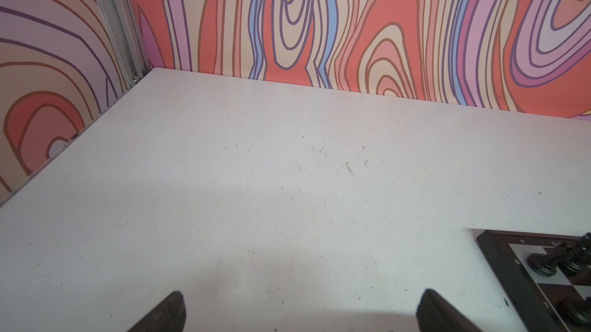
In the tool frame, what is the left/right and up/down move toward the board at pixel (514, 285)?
To center the board at pixel (514, 285) on the tool axis, the gripper moves 17.5 centimeters right and 7.3 centimeters down.
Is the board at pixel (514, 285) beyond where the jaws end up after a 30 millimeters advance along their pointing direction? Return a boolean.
true
